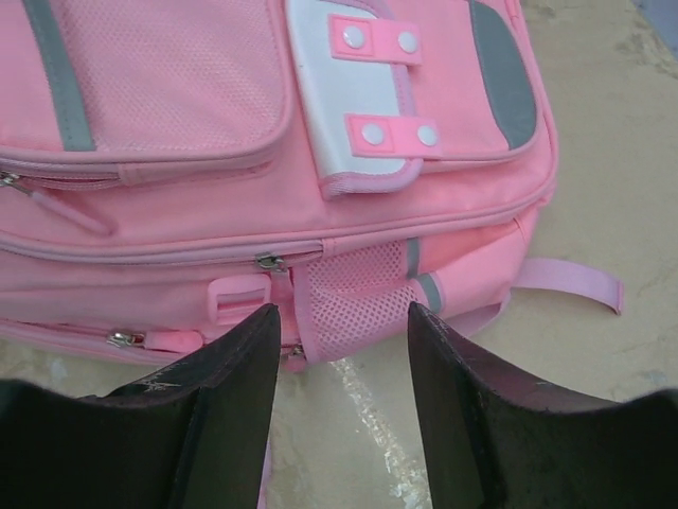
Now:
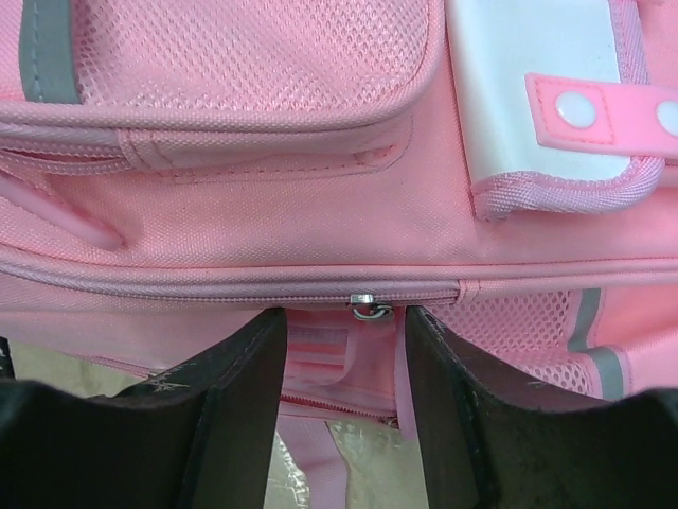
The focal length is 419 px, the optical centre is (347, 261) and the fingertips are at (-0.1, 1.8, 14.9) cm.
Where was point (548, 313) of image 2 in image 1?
[388, 259]
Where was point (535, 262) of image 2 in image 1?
[365, 223]
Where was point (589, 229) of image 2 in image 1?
[392, 201]
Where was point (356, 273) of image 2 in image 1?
[257, 239]
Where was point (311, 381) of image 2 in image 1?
[231, 318]
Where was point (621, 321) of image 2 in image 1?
[436, 257]
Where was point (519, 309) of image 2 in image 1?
[369, 258]
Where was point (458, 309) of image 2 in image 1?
[329, 261]
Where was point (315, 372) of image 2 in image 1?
[234, 311]
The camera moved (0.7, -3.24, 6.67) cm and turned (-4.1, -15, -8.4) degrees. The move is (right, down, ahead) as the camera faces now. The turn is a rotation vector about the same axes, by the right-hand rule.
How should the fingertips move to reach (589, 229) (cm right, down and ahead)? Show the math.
Match in image 1: (392, 201)
Lens distortion: small
Without the rotation = (392, 201) rotated by (4.1, 15, 8.4) degrees = (522, 181)
Shift in x = 522 - 589 = -67 px
Pixels from centre = 522 - 347 = 175 px
Depth = (focal length · move right - pixels from centre · move ahead) / shift = (419 · 0.7 - 175 · 6.67) / (-67) = (293.3 - 1167.25) / (-67) = -873.95 / (-67) = 13.0 cm
Right of the camera = (x - centre x) · depth / focal length = (589 - 347) · 13.0 / 419 = 7.5 cm
Down from the camera = (y - centre y) · depth / focal length = (229 - 261) · 13.0 / 419 = -1.0 cm
Offset = (right, down, depth) - fingertips = (7.5, -1.0, 13.0) - (-0.1, 1.8, 14.9) = (7.6, -2.8, -1.9) cm
Is that point where the fingertips would close? no
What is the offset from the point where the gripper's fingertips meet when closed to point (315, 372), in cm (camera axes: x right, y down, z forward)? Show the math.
Match in image 1: (234, 311)
Lens distortion: small
Without the rotation = (234, 311) rotated by (4.1, 15, 8.4) degrees = (343, 271)
Shift in y = 271 - 372 = -101 px
Pixels from centre = 271 - 261 = 10 px
Depth = (focal length · move down - pixels from centre · move ahead) / shift = (419 · (-3.24) - 10 · 6.67) / (-101) = (-1357.56 - 66.7) / (-101) = -1424.26 / (-101) = 14.1 cm
Right of the camera = (x - centre x) · depth / focal length = (315 - 347) · 14.1 / 419 = -1.1 cm
Down from the camera = (y - centre y) · depth / focal length = (372 - 261) · 14.1 / 419 = 3.7 cm
Offset = (right, down, depth) - fingertips = (-1.1, 3.7, 14.1) - (-0.1, 1.8, 14.9) = (-1.0, 1.9, -0.8) cm
Is that point where the fingertips would close? yes
